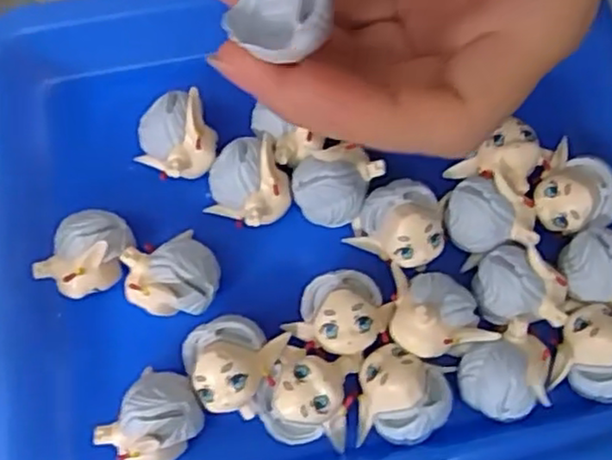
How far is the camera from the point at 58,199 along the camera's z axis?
0.23 meters

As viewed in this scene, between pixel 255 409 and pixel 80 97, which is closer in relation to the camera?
pixel 255 409

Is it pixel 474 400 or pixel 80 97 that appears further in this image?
pixel 80 97

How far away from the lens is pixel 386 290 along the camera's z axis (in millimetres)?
218

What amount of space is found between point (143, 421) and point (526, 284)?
11.8 cm

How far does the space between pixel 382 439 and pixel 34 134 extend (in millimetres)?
156

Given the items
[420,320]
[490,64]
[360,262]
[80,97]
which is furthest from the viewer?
[80,97]

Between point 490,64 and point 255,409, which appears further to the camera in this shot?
point 255,409

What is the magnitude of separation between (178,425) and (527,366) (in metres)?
0.10

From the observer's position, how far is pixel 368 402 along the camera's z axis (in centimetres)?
20.8

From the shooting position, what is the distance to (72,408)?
220 millimetres

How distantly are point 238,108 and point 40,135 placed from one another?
0.230ft

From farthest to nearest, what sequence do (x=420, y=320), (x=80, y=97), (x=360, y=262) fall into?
(x=80, y=97) > (x=360, y=262) > (x=420, y=320)

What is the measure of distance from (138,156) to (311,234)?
0.07 metres

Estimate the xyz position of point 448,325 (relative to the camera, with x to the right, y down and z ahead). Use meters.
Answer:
(0.042, 0.028, 0.202)

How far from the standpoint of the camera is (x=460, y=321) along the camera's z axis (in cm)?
20.4

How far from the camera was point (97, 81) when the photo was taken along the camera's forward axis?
0.25 m

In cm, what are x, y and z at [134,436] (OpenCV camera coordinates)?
(-4.8, 5.8, 19.7)

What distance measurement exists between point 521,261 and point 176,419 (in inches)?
4.40

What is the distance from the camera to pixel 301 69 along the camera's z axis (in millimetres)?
145

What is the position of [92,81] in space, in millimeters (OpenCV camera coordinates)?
(-77, -54, 252)

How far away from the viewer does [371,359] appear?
207 mm

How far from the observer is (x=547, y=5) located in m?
0.15
